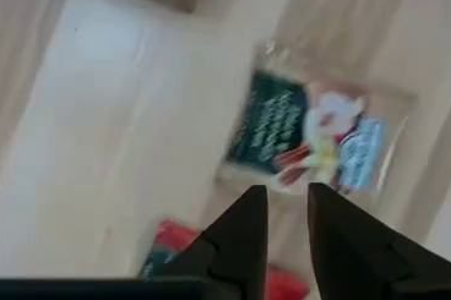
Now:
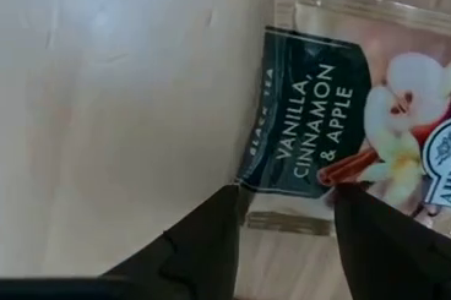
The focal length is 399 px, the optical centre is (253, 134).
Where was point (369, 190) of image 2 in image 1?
[306, 172]
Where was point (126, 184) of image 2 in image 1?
[162, 153]
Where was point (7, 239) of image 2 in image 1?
[80, 181]
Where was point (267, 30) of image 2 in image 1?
[258, 68]
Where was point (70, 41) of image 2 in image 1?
[144, 63]
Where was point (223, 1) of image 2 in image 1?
[234, 50]
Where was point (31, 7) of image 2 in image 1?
[125, 42]
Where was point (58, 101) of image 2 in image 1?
[130, 97]
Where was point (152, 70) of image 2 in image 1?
[189, 85]
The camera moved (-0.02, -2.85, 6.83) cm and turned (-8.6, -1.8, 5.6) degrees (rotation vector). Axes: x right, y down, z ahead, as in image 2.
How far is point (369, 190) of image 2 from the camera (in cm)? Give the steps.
Same point in image 1: (306, 172)
Lens distortion: small
Without the rotation = (306, 172) rotated by (8.6, 1.8, -5.6) degrees = (319, 106)
Shift in y = 106 - 190 = -84 px
Pixels from centre = 106 - 134 = -28 px
Depth = (focal length · move down - pixels from centre · move ahead) / shift = (399 · (-2.85) - (-28) · 6.83) / (-84) = (-1137.15 - (-191.24)) / (-84) = -945.91 / (-84) = 11.3 cm
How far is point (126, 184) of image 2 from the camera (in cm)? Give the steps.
Same point in image 1: (162, 153)
Lens distortion: small
Without the rotation = (162, 153) rotated by (8.6, 1.8, -5.6) degrees = (174, 101)
Shift in y = 101 - 184 = -83 px
Pixels from centre = 101 - 134 = -33 px
Depth = (focal length · move down - pixels from centre · move ahead) / shift = (399 · (-2.85) - (-33) · 6.83) / (-83) = (-1137.15 - (-225.39)) / (-83) = -911.76 / (-83) = 11.0 cm
